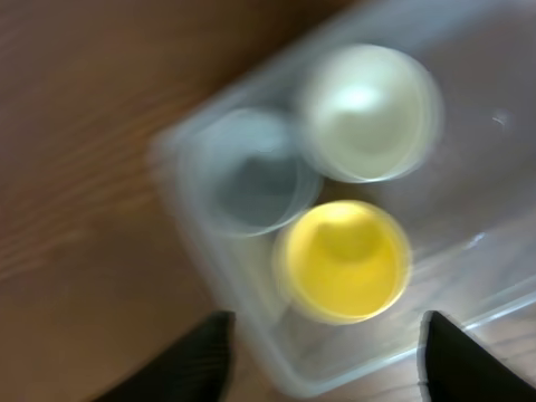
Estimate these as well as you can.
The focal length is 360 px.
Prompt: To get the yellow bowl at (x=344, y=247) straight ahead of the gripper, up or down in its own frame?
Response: down

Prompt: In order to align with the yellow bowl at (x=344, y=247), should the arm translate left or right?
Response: right

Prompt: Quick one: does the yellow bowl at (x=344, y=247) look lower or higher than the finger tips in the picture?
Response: higher

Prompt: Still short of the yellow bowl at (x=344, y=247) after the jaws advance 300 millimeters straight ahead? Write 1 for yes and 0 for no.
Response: 0

